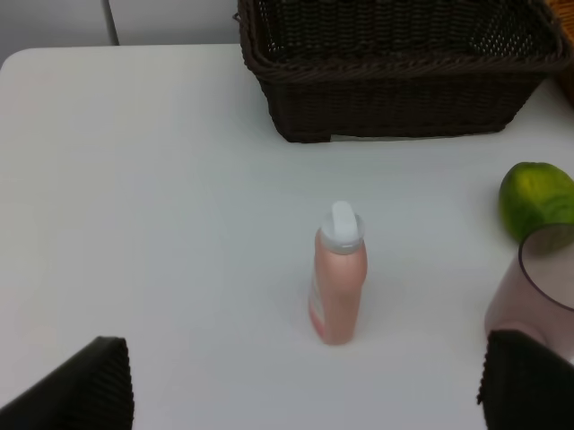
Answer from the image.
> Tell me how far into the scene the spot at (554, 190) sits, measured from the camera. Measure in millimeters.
It's about 431 mm away.
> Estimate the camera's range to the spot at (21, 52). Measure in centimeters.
That's 61.7 cm.
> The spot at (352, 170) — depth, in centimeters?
Roughly 51.7 cm.
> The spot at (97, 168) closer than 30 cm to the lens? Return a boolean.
False
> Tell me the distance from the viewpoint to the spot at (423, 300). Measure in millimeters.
Approximately 429 mm.
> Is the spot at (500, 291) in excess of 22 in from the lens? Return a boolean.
False
